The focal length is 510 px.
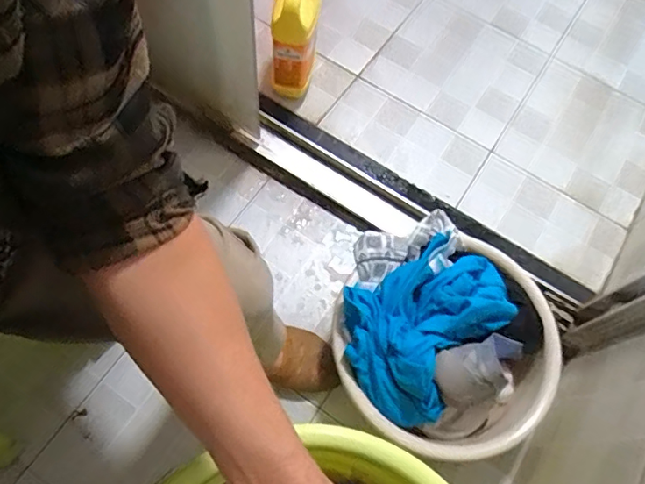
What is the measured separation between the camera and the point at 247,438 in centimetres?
31.9

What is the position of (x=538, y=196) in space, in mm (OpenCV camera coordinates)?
(401, -84, 938)

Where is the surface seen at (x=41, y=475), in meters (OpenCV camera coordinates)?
(-0.397, 0.330, 0.714)

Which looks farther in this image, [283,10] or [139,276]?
[283,10]

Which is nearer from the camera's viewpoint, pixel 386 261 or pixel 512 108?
pixel 386 261

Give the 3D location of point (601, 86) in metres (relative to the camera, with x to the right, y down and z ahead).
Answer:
(0.574, -0.320, 1.039)

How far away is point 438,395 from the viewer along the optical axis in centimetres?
66.2

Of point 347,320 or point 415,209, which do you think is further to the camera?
point 415,209

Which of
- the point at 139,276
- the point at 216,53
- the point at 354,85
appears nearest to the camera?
the point at 139,276

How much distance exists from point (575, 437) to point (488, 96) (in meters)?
0.663

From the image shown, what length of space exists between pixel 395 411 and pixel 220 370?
0.412m

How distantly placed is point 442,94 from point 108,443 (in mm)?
865

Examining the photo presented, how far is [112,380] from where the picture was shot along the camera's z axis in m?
0.778

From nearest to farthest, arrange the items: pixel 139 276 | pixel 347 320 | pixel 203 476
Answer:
1. pixel 139 276
2. pixel 203 476
3. pixel 347 320

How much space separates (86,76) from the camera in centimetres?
24.8

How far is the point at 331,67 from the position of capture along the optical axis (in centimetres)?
102.7

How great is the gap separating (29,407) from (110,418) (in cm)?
11.7

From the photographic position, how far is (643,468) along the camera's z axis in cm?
50.4

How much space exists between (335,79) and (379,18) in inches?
6.79

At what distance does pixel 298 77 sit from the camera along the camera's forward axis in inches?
35.32

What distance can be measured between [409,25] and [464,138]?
0.971ft

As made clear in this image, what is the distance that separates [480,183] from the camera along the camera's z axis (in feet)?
3.058

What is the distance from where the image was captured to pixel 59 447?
73.4 cm
